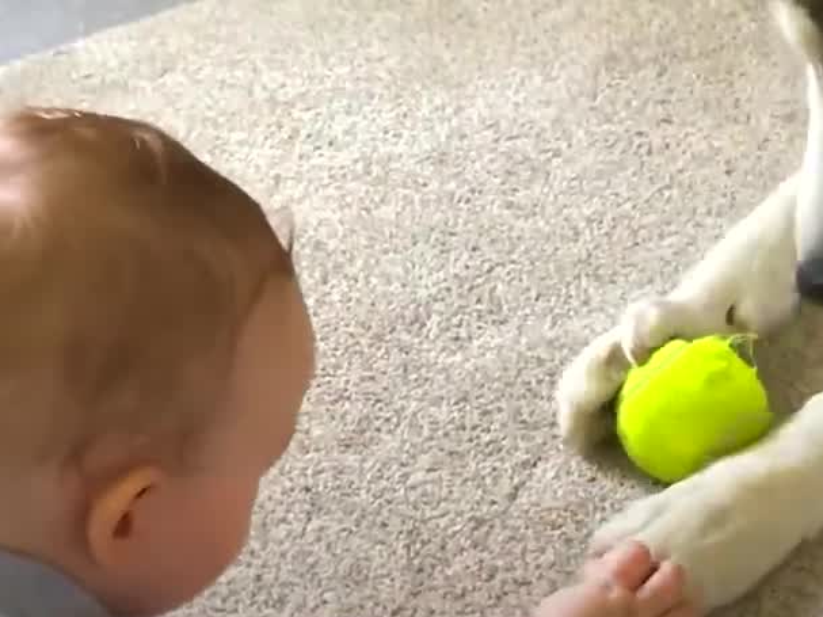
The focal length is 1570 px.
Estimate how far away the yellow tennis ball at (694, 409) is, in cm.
89.1
